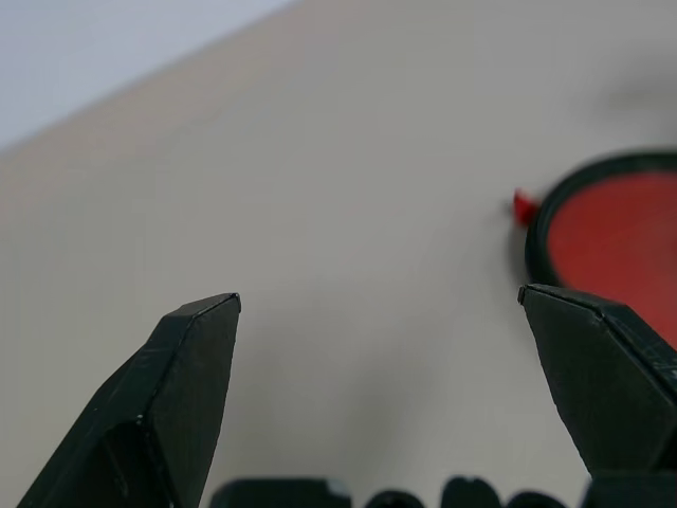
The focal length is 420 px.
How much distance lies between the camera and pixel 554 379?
8.8 cm

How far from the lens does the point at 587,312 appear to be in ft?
0.251

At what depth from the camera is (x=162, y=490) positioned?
0.061 m

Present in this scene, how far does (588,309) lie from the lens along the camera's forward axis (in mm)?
77

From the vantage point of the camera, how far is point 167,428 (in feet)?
0.202

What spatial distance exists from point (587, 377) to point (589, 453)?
0.046ft

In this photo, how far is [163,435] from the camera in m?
0.060

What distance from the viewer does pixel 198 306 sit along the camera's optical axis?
8.6 centimetres

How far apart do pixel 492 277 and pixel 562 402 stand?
154 mm

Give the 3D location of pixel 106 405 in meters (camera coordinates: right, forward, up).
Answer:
(-0.033, 0.059, -0.021)

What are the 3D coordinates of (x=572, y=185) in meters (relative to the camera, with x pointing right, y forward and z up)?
(0.138, 0.244, 0.042)

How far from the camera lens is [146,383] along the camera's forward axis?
61 mm

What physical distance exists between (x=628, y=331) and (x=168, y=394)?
7.5cm

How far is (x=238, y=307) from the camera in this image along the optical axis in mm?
102

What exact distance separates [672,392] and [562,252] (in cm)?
18.0

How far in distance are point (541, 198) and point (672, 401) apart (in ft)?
0.726

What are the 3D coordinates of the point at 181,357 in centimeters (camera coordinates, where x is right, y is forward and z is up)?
(-2.6, 6.7, -1.6)
